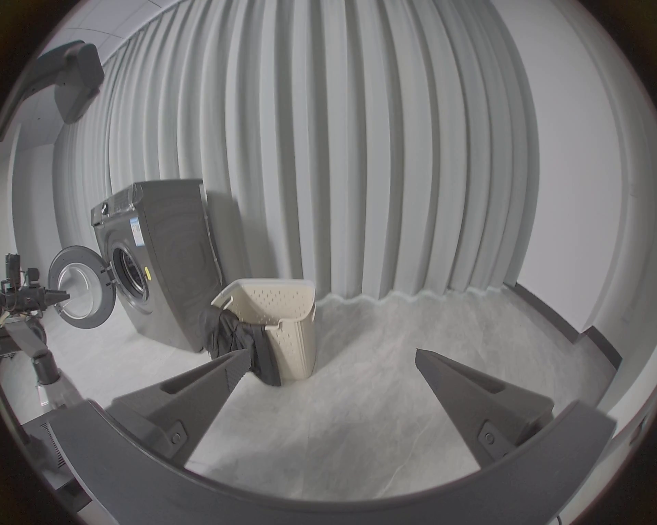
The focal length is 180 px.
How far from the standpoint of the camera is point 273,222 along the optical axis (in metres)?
1.013

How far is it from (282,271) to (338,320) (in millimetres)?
458

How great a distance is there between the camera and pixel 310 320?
0.558m

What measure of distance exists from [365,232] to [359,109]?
686 mm

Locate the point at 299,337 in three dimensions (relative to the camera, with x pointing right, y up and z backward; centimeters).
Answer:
(-9.3, -24.4, -53.9)

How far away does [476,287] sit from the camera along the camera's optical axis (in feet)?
3.744

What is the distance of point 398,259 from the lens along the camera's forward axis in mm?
1104

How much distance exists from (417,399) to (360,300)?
0.718 meters

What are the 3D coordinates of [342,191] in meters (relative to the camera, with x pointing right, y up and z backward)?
(0.072, 0.377, -0.913)

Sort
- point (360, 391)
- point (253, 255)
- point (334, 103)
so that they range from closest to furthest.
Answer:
point (360, 391), point (334, 103), point (253, 255)

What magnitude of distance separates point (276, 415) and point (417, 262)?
1072 mm

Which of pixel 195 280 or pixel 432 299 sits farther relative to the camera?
pixel 432 299

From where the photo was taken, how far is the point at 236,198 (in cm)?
94.7

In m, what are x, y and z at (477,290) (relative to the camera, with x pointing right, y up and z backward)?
(1.167, -0.224, -1.135)

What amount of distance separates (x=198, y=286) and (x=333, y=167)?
94.6 cm

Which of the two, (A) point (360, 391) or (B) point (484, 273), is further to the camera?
(B) point (484, 273)

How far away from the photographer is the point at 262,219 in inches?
40.70

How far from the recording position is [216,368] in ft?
0.217

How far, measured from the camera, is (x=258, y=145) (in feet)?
2.853

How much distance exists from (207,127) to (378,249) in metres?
1.253

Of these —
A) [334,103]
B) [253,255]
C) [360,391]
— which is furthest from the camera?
[253,255]

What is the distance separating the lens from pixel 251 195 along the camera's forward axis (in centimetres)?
94.3

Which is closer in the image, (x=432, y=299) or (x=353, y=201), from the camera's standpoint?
(x=353, y=201)
